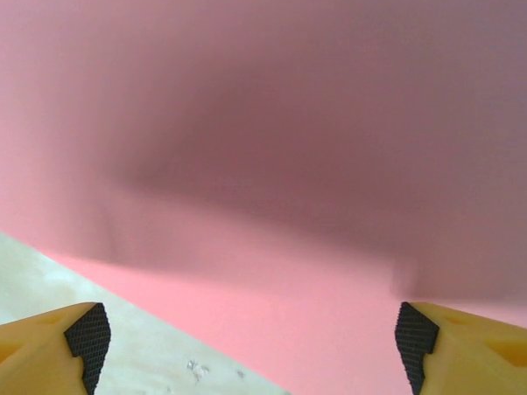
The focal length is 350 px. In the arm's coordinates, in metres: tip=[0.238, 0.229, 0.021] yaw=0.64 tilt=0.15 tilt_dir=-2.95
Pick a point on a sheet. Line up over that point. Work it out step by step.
Sheet: at (277, 150)
Where the gripper would land: (259, 286)
Gap right in the image: about 0.005 m
Gap up in the image: about 0.044 m
Image right, in the arm's axes = (cos(yaw), sin(yaw)) = (cos(0.64), sin(0.64)) = (0.802, 0.597)
Image up, in the arm's axes = (-sin(yaw), cos(yaw)) = (-0.597, 0.802)
Move = gap right * image right + gap up * image up = 0.005 * (0.802, 0.597) + 0.044 * (-0.597, 0.802) = (-0.022, 0.038) m
New position = tip + move = (0.238, 0.229) + (-0.022, 0.038) = (0.216, 0.267) m
Length of the move = sqrt((-0.022)^2 + 0.038^2) = 0.044 m
Lined up to begin with (within 0.02 m)? 0.044 >= 0.02, so no
